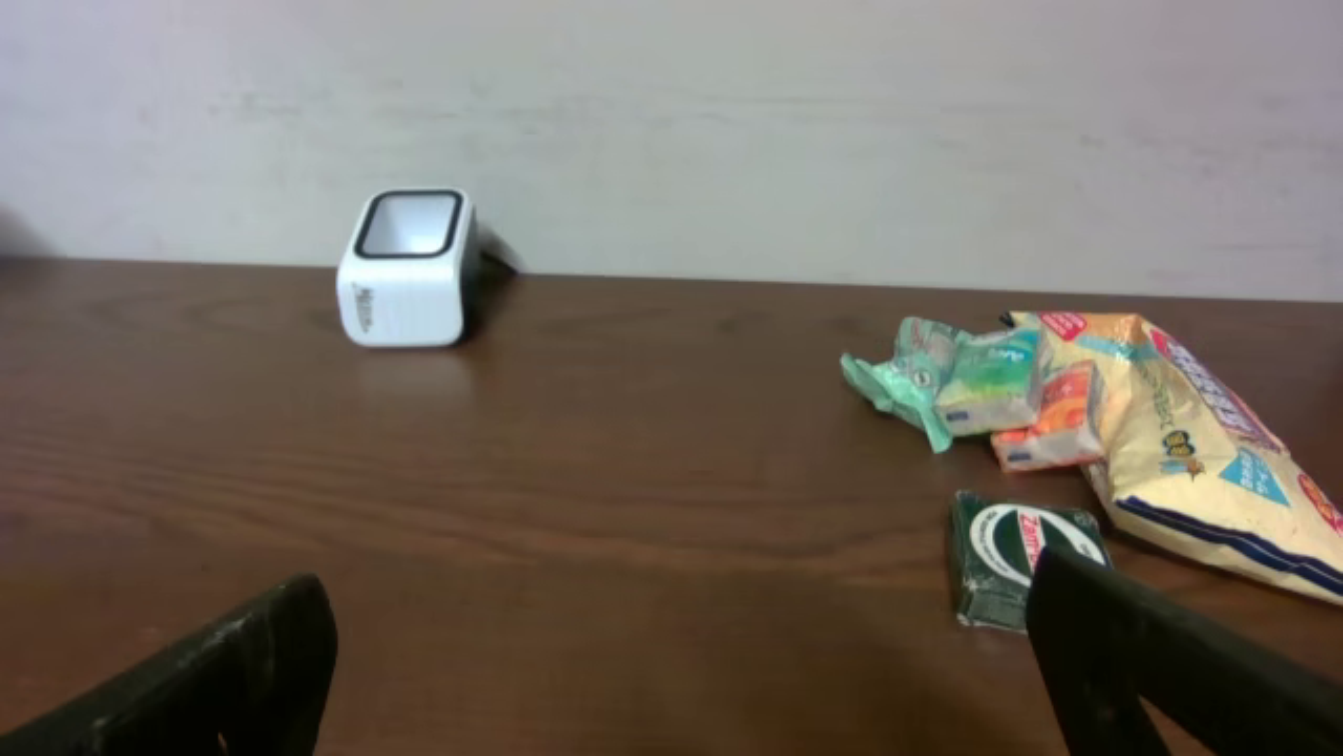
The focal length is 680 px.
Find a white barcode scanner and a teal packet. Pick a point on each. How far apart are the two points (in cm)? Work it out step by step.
White barcode scanner: pixel (412, 255), depth ≈ 49.0 cm
Teal packet: pixel (903, 381), depth ≈ 42.0 cm
Difference in the image plane ≈ 34.1 cm
Depth difference = 49.0 - 42.0 = 7.0 cm
Straight-line distance = √(difference in the image plane² + depth difference²) = √(34.1² + 7.0²) = 34.8 cm
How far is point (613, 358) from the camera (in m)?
0.496
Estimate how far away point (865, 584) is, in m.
0.317
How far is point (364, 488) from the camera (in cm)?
37.3
